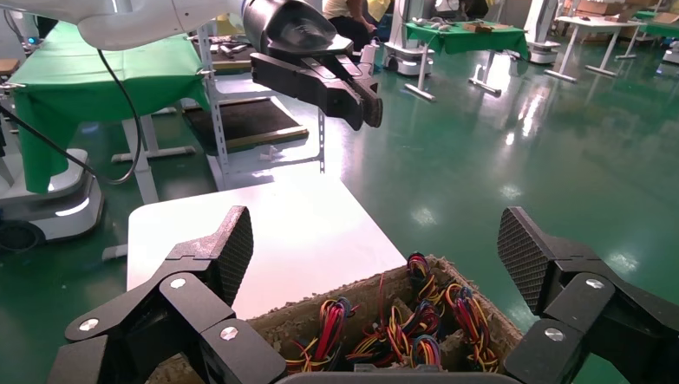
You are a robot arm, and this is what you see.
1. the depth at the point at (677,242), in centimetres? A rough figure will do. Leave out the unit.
189
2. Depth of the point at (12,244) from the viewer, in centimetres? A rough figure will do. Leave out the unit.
164
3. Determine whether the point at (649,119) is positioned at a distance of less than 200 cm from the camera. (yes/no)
no
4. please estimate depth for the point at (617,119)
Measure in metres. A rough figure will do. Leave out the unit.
3.20
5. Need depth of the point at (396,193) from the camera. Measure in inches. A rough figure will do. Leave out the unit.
88
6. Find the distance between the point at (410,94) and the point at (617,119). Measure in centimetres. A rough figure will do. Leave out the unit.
182
